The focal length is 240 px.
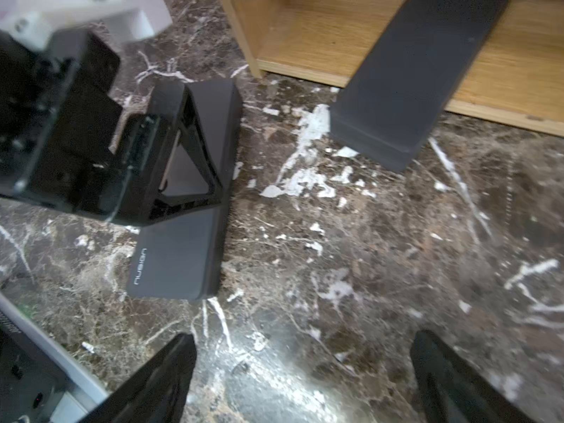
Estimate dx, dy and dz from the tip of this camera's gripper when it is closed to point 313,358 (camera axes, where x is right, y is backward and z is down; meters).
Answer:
(0.011, -0.078, 0.049)

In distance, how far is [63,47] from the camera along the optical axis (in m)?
0.103

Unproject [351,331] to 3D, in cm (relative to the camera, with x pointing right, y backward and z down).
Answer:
(5.1, -17.0, 8.2)

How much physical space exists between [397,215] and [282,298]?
11.1 centimetres

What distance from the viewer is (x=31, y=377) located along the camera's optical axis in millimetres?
215

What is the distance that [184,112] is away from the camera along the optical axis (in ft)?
0.424

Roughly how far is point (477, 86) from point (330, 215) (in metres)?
0.149

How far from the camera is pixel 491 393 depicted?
0.206ft

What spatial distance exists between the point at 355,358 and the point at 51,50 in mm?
222

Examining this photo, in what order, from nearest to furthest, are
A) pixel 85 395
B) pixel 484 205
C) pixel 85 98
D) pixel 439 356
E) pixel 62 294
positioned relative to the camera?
1. pixel 439 356
2. pixel 85 98
3. pixel 484 205
4. pixel 85 395
5. pixel 62 294

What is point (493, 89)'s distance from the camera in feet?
0.565

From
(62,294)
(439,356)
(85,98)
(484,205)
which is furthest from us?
(62,294)

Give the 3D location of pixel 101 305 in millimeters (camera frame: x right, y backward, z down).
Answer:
(-167, -233, 82)

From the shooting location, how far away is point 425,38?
0.171 metres

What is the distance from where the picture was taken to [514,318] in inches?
5.73

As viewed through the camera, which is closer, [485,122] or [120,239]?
[485,122]

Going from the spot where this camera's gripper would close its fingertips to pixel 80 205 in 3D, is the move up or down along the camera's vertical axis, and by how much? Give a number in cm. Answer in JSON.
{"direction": "up", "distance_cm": 5.4}

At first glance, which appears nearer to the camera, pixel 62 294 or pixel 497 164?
pixel 497 164

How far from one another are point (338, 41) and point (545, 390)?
29.0cm

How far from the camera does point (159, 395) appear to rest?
0.245 feet

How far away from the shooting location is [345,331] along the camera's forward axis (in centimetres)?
17.1

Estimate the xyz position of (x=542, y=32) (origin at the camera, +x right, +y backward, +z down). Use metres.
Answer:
(0.209, -0.175, -0.133)

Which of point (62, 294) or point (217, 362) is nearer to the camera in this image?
point (217, 362)

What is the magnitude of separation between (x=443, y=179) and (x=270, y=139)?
15.8 centimetres

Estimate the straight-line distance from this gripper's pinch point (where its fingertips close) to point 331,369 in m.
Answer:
0.094

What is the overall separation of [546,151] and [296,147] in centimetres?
20.0

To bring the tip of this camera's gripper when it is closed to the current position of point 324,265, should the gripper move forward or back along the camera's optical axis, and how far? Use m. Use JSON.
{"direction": "forward", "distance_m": 0.095}
